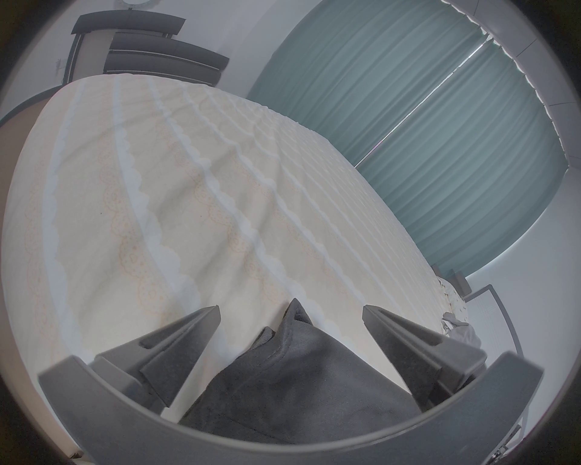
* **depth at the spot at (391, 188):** 1.280 metres
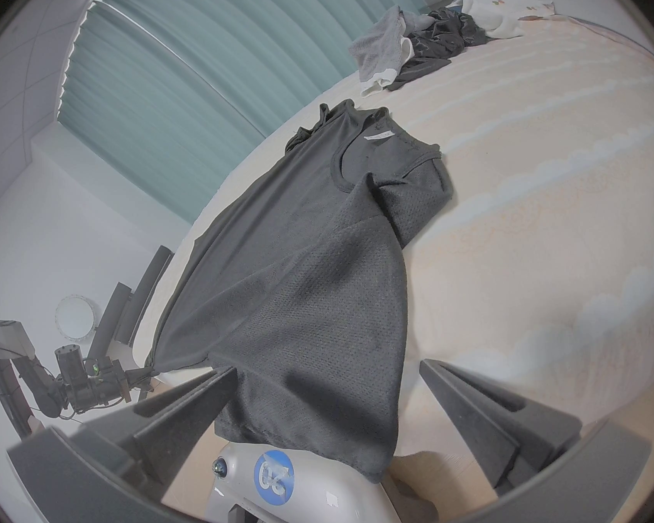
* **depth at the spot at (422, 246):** 0.105 metres
